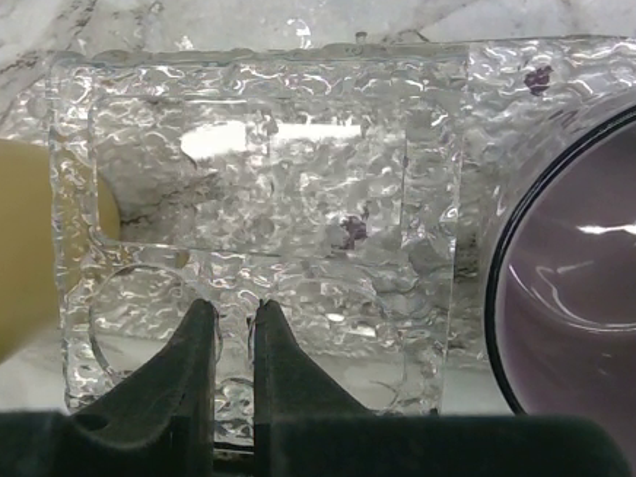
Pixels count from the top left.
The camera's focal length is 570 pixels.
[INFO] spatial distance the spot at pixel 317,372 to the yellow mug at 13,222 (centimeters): 11.2
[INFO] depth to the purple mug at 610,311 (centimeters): 19.6
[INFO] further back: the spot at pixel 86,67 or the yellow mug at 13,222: yellow mug at 13,222
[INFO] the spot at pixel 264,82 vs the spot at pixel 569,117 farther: spot at pixel 569,117
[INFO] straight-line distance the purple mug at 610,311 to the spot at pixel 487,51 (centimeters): 9.5
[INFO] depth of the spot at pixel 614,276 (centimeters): 19.5
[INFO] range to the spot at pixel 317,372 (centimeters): 9.6
